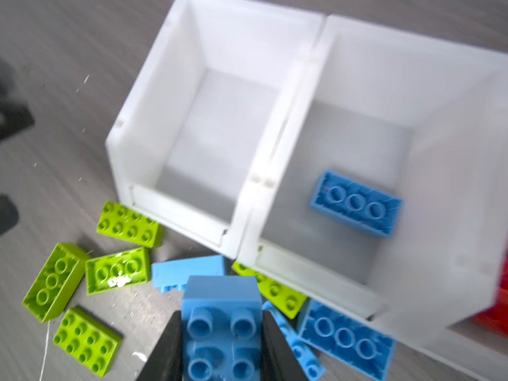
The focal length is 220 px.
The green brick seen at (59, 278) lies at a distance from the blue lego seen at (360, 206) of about 0.287 metres.
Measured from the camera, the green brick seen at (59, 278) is 0.217 metres away.
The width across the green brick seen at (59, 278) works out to 0.038 metres.
